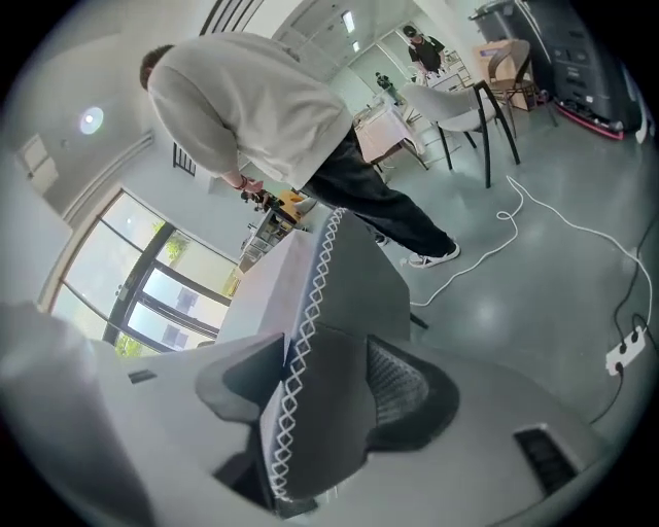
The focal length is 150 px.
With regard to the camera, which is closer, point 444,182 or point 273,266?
point 273,266

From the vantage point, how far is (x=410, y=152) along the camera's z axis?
1.172m

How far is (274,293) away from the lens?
40.2 cm

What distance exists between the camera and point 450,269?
73.9 cm

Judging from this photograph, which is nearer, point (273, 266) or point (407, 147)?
point (273, 266)

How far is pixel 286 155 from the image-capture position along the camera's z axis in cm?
41.3

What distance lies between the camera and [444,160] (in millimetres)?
1104

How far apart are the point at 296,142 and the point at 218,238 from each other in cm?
402.3

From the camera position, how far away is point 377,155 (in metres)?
1.224

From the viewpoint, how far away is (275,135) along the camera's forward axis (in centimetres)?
36.5

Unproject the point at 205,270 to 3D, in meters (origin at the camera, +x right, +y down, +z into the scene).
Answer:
(-3.053, 0.200, 3.242)

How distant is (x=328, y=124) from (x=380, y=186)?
26.9 cm

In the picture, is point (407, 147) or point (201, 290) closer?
point (407, 147)

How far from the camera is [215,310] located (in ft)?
10.514

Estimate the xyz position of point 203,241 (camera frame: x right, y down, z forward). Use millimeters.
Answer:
(-3031, -501, 3131)

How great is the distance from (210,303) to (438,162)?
15.819 feet

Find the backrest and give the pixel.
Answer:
(340, 309)

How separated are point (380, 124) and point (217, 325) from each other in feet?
15.233
